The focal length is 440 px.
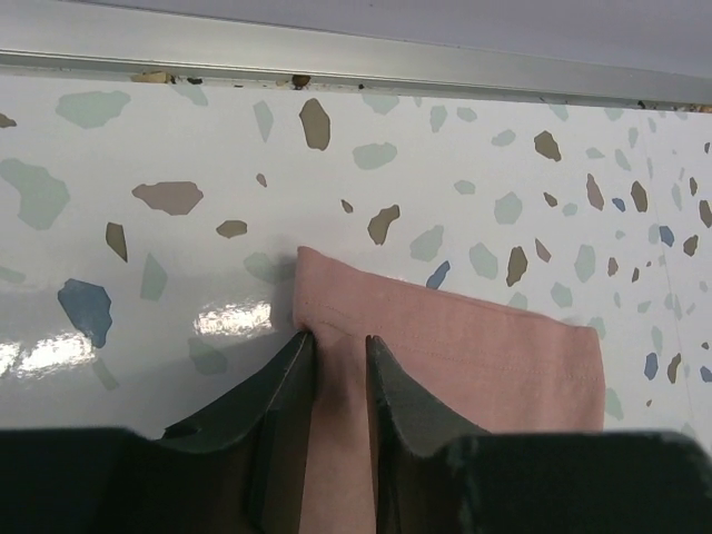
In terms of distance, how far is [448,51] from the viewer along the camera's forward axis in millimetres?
217

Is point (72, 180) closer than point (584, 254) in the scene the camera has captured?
Yes

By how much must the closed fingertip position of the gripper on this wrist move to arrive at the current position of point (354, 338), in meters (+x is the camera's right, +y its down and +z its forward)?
(0.005, 0.001, 0.014)

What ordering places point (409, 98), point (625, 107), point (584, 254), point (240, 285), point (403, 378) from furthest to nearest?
point (625, 107), point (584, 254), point (409, 98), point (240, 285), point (403, 378)

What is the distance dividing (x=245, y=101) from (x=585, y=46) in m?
0.207

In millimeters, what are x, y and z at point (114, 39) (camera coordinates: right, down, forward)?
(-88, -82, 151)

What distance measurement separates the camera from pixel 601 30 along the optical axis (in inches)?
9.41

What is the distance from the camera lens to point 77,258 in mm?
131

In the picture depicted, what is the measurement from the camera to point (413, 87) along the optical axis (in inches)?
8.25

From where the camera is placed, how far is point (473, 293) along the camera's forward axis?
0.194 metres

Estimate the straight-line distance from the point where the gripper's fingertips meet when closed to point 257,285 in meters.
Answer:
0.035

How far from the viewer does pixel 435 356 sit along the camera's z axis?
179mm

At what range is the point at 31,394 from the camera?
4.84 inches

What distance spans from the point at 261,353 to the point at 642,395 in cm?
21.5

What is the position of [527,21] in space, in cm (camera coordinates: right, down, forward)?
(8.4, -12.7, 21.9)

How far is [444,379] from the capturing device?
7.06 inches

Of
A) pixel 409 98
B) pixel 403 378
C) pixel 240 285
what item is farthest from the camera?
pixel 409 98

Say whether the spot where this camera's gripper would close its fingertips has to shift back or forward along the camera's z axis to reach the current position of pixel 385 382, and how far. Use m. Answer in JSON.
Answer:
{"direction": "back", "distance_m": 0.049}

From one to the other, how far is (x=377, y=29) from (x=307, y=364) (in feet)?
0.505

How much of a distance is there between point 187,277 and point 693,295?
29.6cm

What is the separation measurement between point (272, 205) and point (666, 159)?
25.7cm

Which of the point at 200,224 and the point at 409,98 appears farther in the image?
the point at 409,98

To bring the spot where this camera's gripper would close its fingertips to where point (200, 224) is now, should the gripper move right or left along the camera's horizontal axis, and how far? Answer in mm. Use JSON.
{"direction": "left", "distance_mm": 47}

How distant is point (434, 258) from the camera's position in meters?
0.187

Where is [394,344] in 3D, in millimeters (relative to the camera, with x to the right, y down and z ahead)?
(12, 29, 171)

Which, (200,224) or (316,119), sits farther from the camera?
(316,119)

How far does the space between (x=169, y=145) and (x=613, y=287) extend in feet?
0.751
